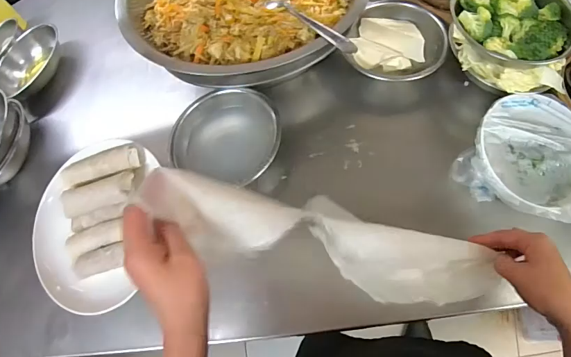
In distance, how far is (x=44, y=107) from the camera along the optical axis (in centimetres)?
73.6

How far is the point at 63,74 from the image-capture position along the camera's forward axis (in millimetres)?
752

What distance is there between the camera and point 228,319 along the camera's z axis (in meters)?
0.539

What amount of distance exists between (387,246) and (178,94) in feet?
1.419

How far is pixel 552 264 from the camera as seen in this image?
13.63 inches

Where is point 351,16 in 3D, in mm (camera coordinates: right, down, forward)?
(73, -209, 514)

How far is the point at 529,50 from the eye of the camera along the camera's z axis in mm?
454

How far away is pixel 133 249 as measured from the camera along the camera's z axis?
0.350 metres

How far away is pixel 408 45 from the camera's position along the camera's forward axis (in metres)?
0.594

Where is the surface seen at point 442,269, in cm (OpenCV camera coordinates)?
(16.6, 9.4, 42.5)

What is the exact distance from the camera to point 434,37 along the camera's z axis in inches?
23.04

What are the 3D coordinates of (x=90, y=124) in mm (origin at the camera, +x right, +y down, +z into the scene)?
(-339, -110, 691)

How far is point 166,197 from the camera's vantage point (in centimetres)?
38.1
